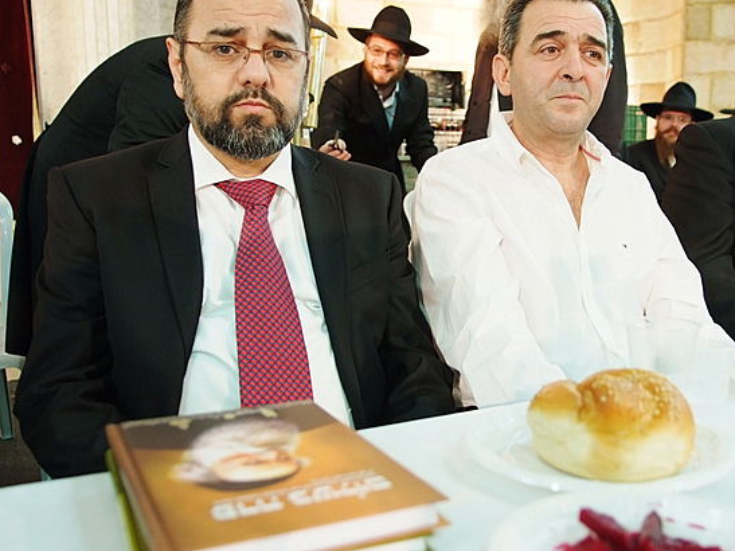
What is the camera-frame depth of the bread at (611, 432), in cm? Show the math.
Edge pixels: (528, 426), (696, 426)
Physical span across the line of sight ≈ 15.8 cm
Span in pixels = 696 - 528 = 168 px
Focal length ≈ 780 px
Distance from the camera = focal length * physical span / span in pixels = 780 * 15.8 / 168 = 73.4 cm
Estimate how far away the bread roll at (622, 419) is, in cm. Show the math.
Edge pixels: (527, 423), (695, 423)
Physical span across the line of sight ≈ 15.8 cm
Span in pixels = 695 - 527 = 168 px
Distance from the camera = focal length * physical span / span in pixels = 780 * 15.8 / 168 = 73.4 cm
